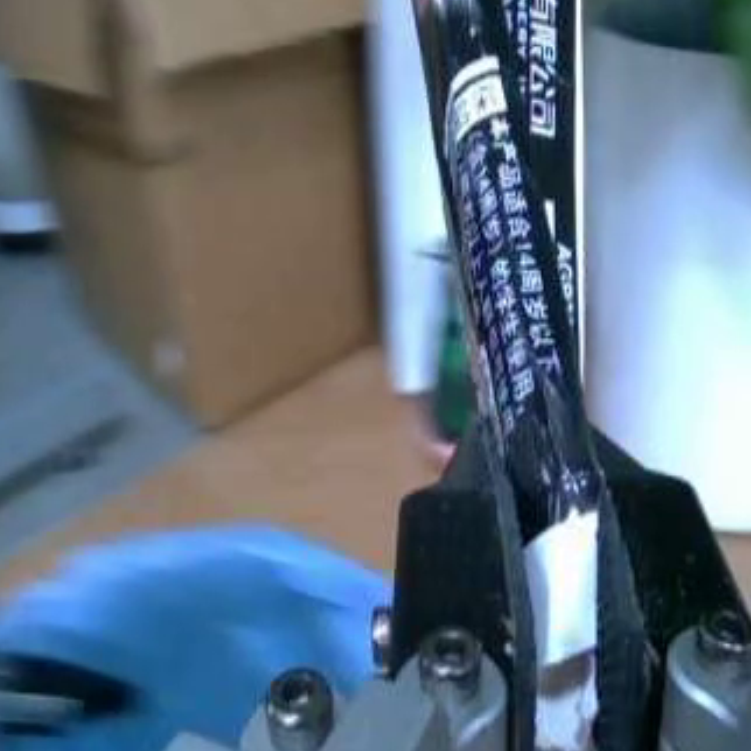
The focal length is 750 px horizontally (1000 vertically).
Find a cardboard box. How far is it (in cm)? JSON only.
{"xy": [180, 31], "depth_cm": 89.0}
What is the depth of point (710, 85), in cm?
69.8
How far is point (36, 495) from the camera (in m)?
1.033
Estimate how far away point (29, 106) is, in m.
1.128
